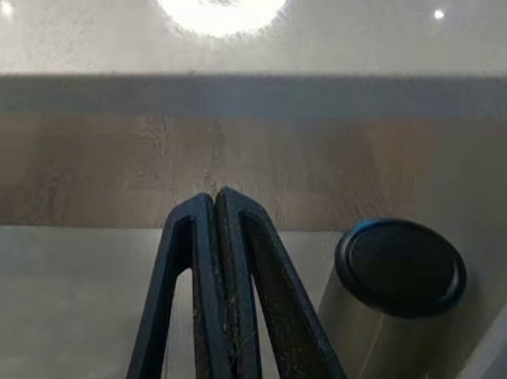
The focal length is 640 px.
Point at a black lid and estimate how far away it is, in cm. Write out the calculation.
Position in the image: (396, 262)
Endpoints: (335, 268), (464, 268)
Size in pixels = 464 − 335 = 129 px
Physical size ≈ 20.1 cm
Depth = focal length × physical size ÷ size in pixels = 640 × 20.1 ÷ 129 = 99.7 cm
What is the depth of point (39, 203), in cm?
151.6
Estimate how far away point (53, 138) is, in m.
1.67
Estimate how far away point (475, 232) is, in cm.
99.4
